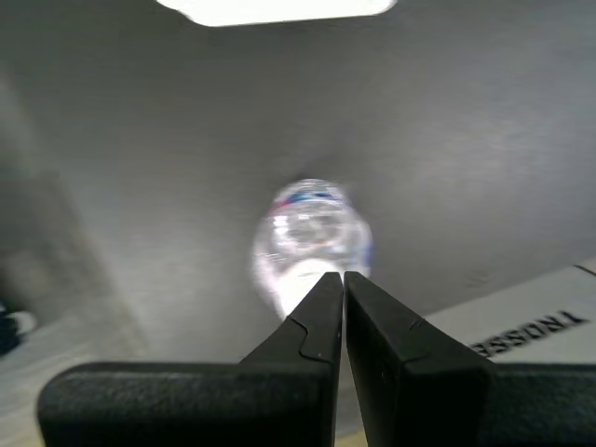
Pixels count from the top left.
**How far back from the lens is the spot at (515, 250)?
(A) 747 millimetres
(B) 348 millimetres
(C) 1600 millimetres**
B

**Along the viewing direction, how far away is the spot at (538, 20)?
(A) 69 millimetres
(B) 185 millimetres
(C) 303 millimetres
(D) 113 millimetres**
C

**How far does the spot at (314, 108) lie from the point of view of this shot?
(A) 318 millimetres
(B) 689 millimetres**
A

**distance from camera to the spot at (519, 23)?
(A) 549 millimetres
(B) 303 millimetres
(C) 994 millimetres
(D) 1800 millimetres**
B

